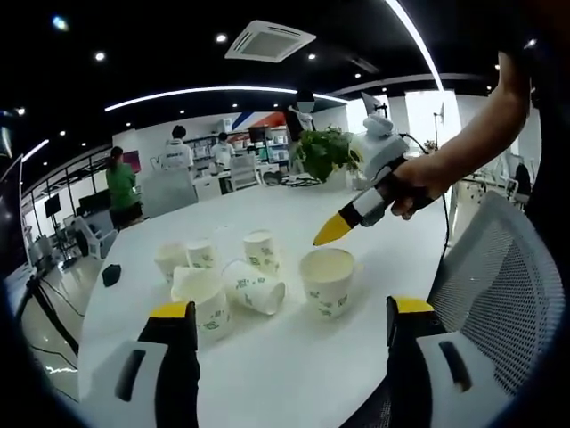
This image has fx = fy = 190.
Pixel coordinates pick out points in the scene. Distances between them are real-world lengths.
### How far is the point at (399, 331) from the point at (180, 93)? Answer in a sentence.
The direct distance between the point at (399, 331) and the point at (180, 93) works out to 411.4 cm.

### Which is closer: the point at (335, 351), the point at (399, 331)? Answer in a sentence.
Of the point at (335, 351) and the point at (399, 331), the one in front from the camera's view is the point at (399, 331).

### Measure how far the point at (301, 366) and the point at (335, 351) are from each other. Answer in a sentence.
The 3D distance between the point at (301, 366) and the point at (335, 351) comes to 4.5 cm.

